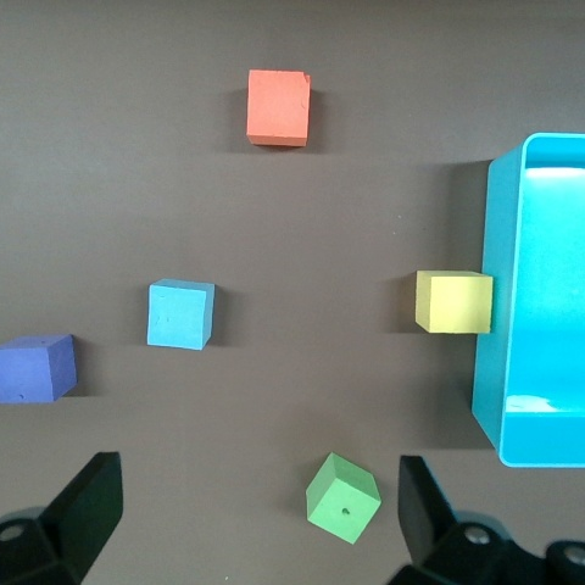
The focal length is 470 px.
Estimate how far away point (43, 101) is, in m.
0.51
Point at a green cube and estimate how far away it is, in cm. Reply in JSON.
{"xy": [341, 497], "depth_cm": 51.6}
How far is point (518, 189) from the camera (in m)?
0.43
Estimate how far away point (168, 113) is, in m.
0.51
